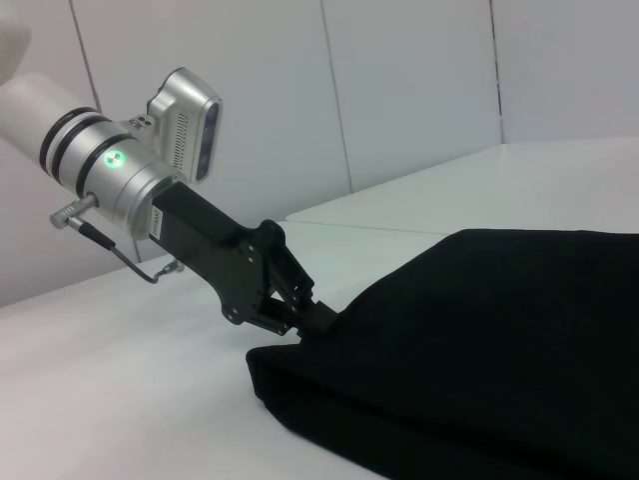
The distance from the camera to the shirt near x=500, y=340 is 0.379 m.
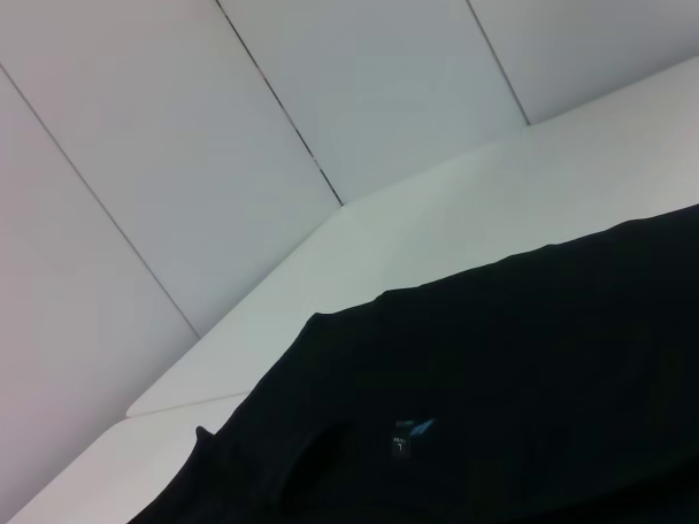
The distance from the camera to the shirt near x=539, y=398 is 0.415 m.
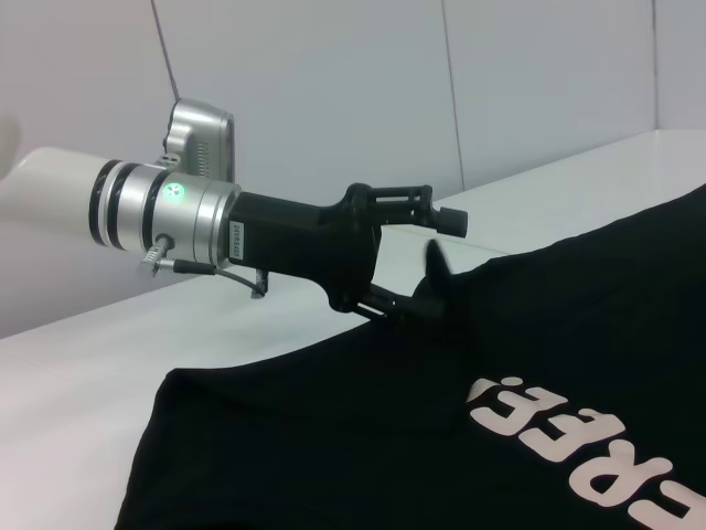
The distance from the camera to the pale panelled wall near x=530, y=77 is 1.027 m.
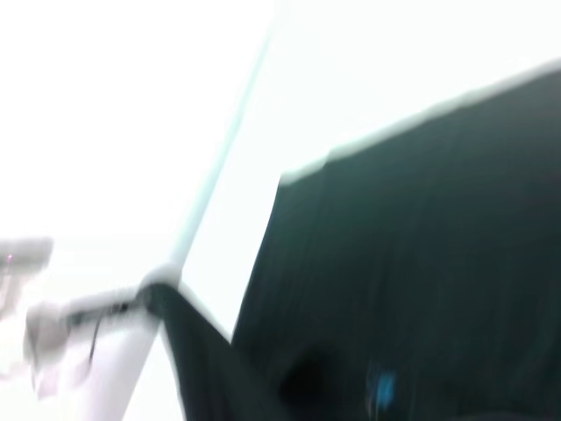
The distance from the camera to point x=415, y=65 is 0.525 m.
